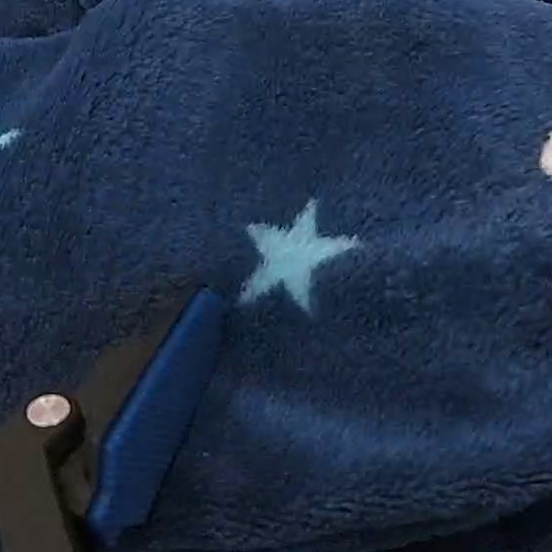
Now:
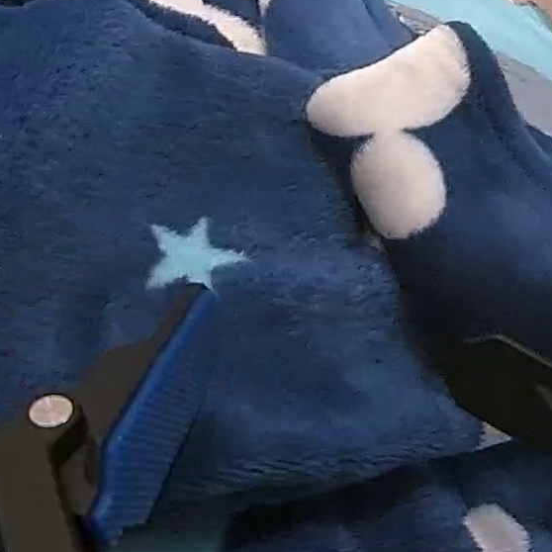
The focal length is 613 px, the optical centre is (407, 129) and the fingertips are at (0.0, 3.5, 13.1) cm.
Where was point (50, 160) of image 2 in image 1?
[102, 185]
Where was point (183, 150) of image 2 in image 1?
[275, 126]
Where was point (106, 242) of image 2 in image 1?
[191, 259]
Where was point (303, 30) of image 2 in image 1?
out of view
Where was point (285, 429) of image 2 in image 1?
[390, 454]
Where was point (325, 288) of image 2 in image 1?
[455, 263]
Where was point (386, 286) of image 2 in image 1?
[549, 235]
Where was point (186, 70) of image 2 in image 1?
[265, 33]
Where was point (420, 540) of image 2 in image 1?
out of view
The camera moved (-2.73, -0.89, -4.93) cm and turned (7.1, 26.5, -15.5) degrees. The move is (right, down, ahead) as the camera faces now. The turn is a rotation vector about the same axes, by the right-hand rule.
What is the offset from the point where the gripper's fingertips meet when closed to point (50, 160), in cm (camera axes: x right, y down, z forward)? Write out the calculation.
Match in image 1: (102, 185)
Lens distortion: large, but it has little effect on this depth
With the camera's turn undone = (102, 185) rotated by (-7.1, -26.5, 15.5) degrees = (-432, 131)
Disparity in x = -432 − 50 = -482 px
Pixels from centre = -432 − 407 = -839 px
Depth = (focal length × move right − pixels from centre × move ahead) ÷ disparity = (613 × (-2.73) − (-839) × (-4.93)) ÷ (-482) = (-1673.49 − 4136.27) ÷ (-482) = -5809.76 ÷ (-482) = 12.1 cm
Right of the camera ≈ -8.0 cm
Down from the camera ≈ 0.7 cm
From the fingertips = (right, down, depth) − fingertips = (-8.0, 0.7, 12.1) − (0.0, 3.5, 13.1) = (-8.0, -2.8, -1.0) cm
If I closed now, would that point be between the fingertips? no
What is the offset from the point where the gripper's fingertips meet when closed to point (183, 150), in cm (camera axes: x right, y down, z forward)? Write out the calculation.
Match in image 1: (275, 126)
Lens distortion: small
With the camera's turn undone = (275, 126) rotated by (-7.1, -26.5, 15.5) degrees = (-85, 122)
Disparity in x = -85 − 183 = -268 px
Pixels from centre = -85 − 407 = -492 px
Depth = (focal length × move right − pixels from centre × move ahead) ÷ disparity = (613 × (-2.73) − (-492) × (-4.93)) ÷ (-268) = (-1673.49 − 2425.56) ÷ (-268) = -4099.05 ÷ (-268) = 15.3 cm
Right of the camera ≈ -5.9 cm
Down from the camera ≈ 0.6 cm
From the fingertips = (right, down, depth) − fingertips = (-5.9, 0.6, 15.3) − (0.0, 3.5, 13.1) = (-5.9, -2.9, 2.2) cm
If I closed now, would that point be between the fingertips? no
